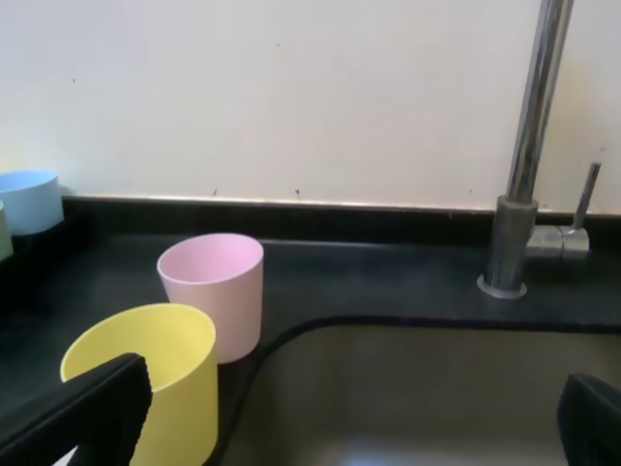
Operator: Name the object, the pink cup at (210,267) or the yellow cup at (164,332), that is farther from the gripper's fingertips.
Robot: the pink cup
Operator: The pink cup at (210,267) doesn't move. Which way, right or left, does the faucet need to travel in the image to reach it?
Robot: left
Operator: To get to the faucet, does the yellow cup at (164,332) need to travel up or down in the frame?
Robot: up
Operator: Toward the yellow cup at (164,332): does the faucet go closer to the camera or farther from the camera?
Robot: closer
